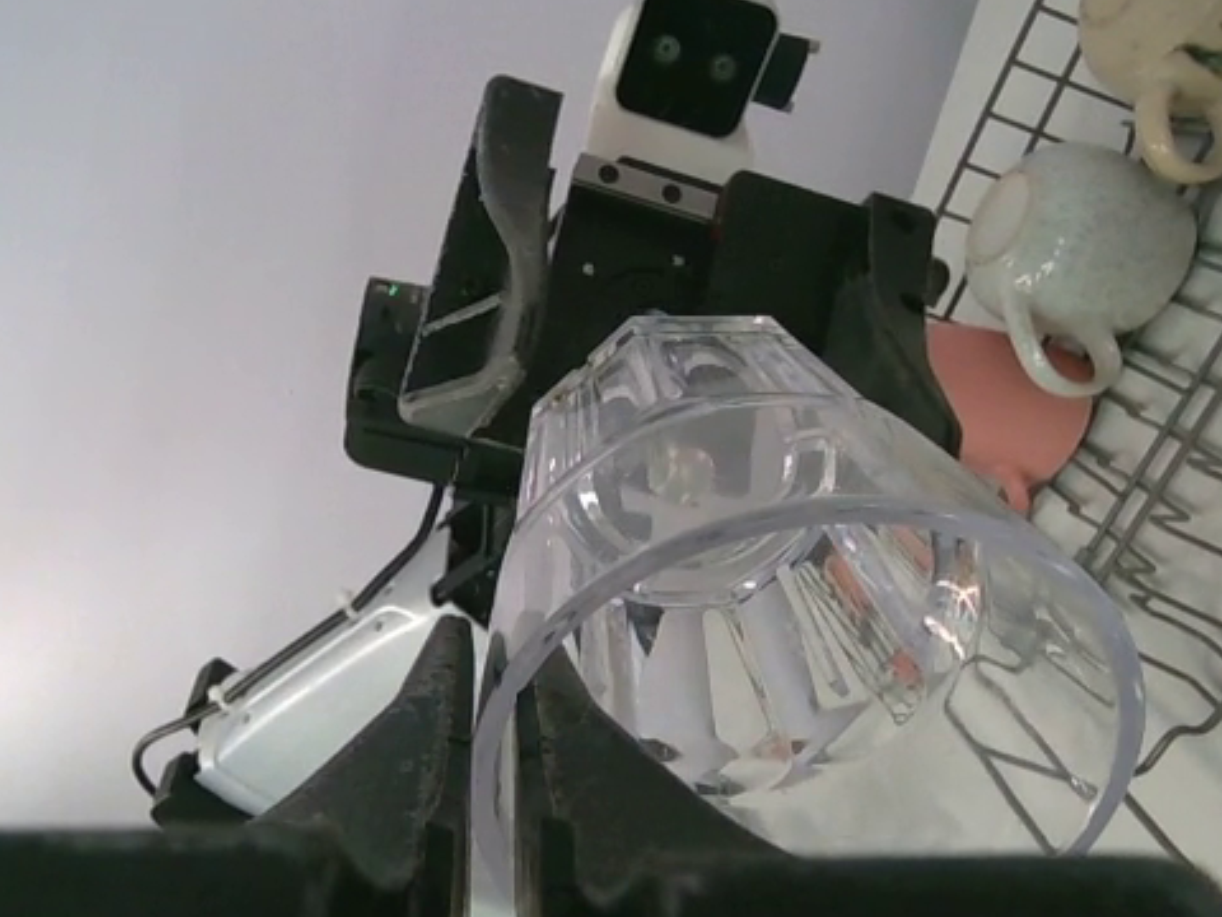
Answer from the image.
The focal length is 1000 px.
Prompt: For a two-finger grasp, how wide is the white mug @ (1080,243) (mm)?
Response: 105 mm.

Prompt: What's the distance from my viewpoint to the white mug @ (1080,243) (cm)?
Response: 48.3 cm.

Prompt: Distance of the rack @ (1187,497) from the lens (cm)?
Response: 47.5 cm.

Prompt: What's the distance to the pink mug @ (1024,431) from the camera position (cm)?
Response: 54.1 cm.

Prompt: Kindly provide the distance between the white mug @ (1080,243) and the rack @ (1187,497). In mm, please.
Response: 134 mm.

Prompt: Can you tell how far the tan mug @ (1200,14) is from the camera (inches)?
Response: 17.3 in.

